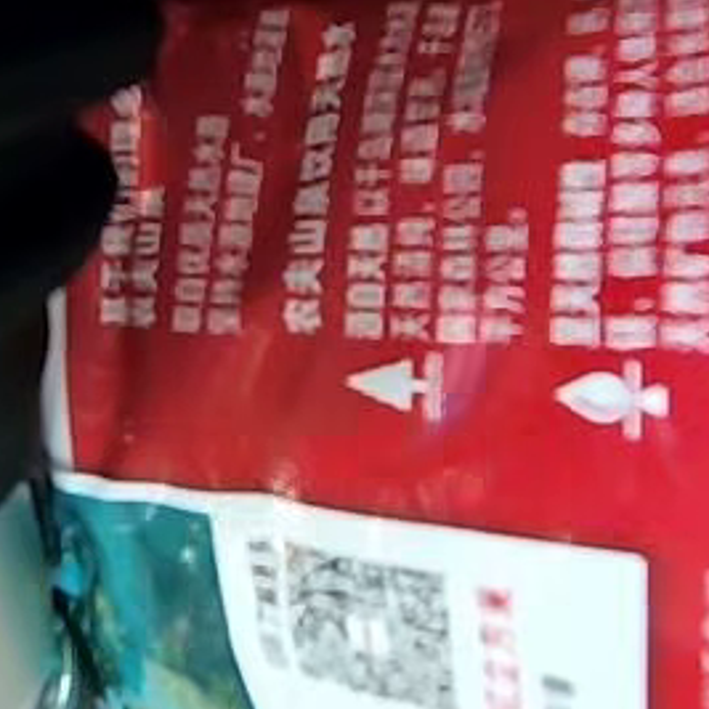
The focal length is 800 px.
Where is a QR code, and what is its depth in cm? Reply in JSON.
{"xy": [373, 622], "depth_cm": 6.3}
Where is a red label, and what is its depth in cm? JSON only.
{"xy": [649, 248], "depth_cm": 5.7}
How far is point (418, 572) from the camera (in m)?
0.060
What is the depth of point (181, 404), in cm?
6.9
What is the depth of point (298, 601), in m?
0.065
